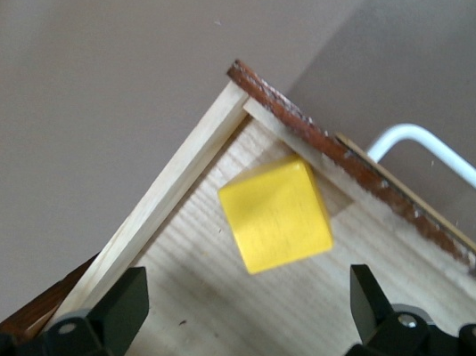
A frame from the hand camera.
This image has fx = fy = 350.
In the frame, is the block seen at 274,214 to the right or to the left of the white handle?
Answer:
left
To decrease the distance from the white handle, which vertical direction in the image should the gripper take?
Answer:
up
